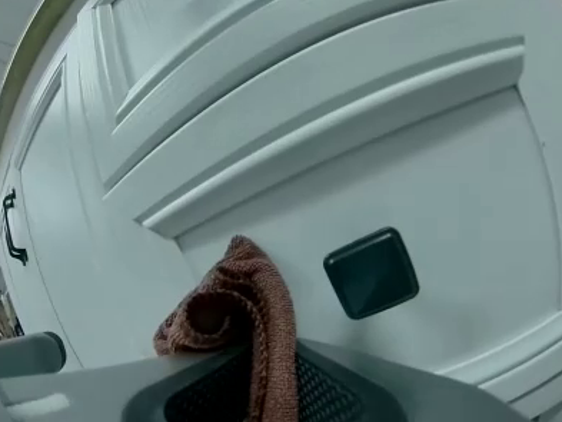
Seen from the camera, the cloth seen at [276, 368] lies at a depth of 8.3 cm.
The span of the knob seen at [373, 273] from edge to edge is 3.2 cm.
The estimated depth of the knob seen at [373, 273] from the camera is 7.7 cm.
